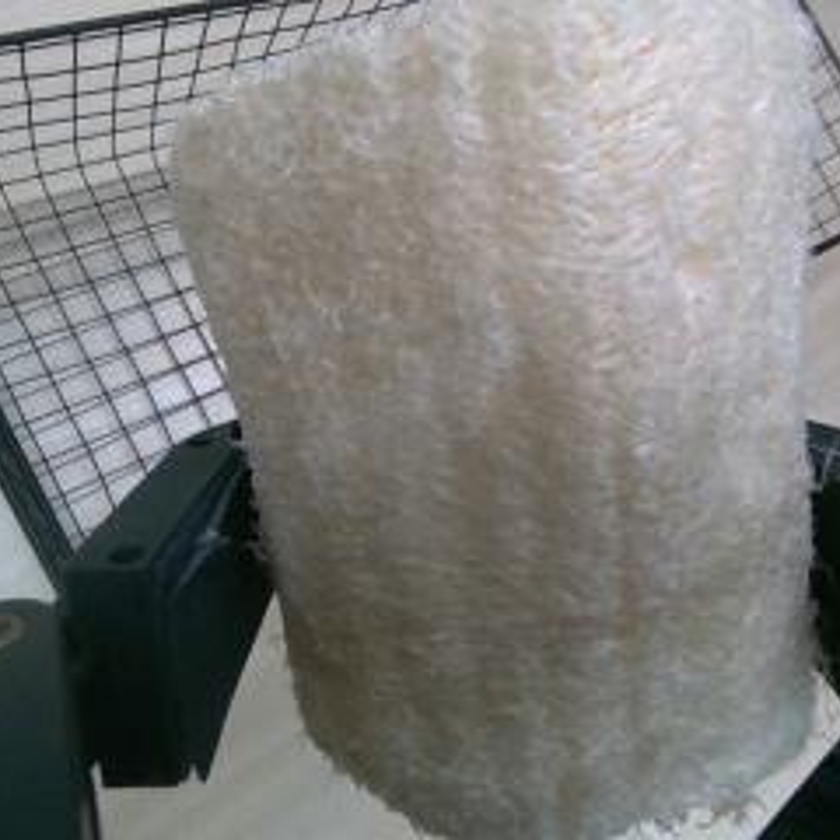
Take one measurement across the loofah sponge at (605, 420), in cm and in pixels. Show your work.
Real size ≈ 5.2 cm
Endpoints: (246, 420), (803, 420)
Size in the image = 803 − 246 = 557 px
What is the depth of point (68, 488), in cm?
24.0
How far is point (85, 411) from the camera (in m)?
0.248
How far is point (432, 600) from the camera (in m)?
0.069
